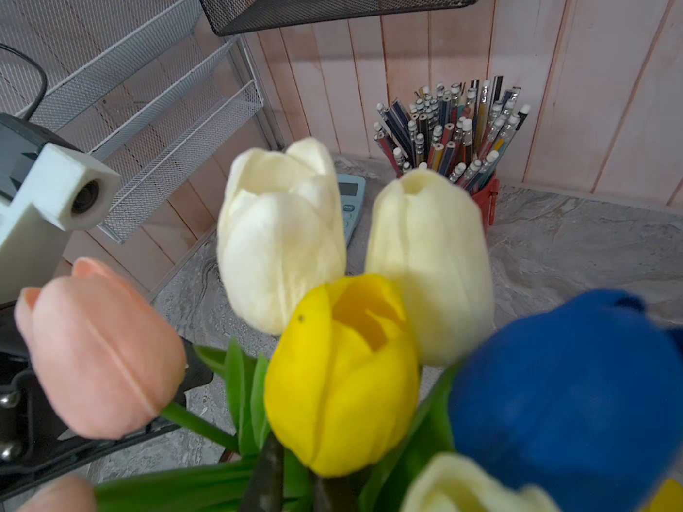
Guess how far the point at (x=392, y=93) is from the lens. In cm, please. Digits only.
53.1
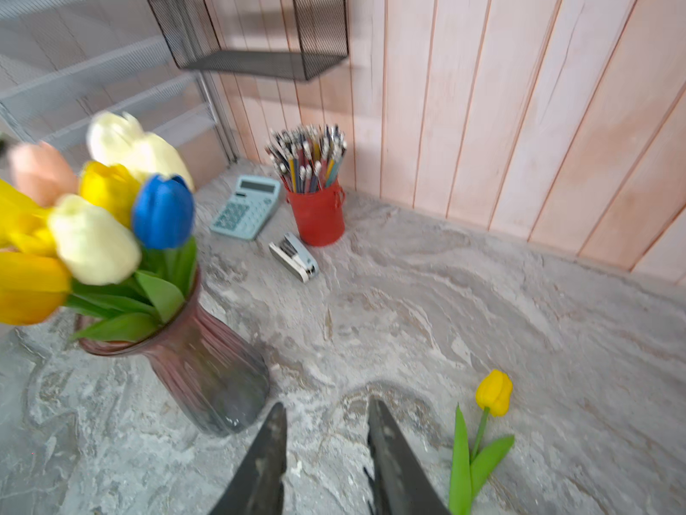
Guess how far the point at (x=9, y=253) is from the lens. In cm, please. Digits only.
12.7
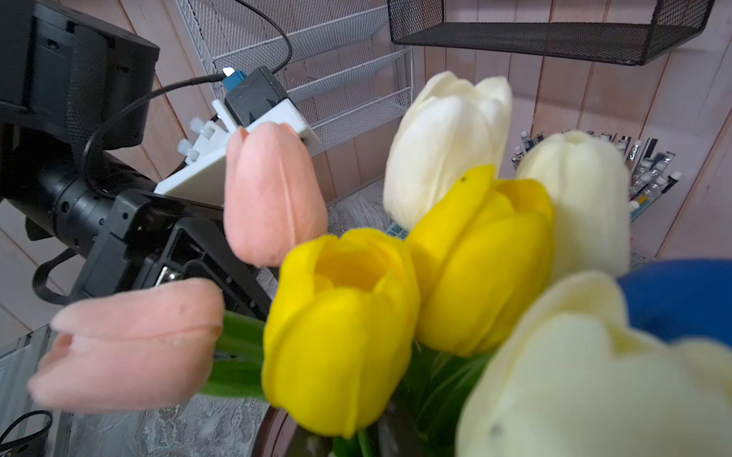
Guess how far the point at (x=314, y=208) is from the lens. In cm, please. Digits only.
10.2
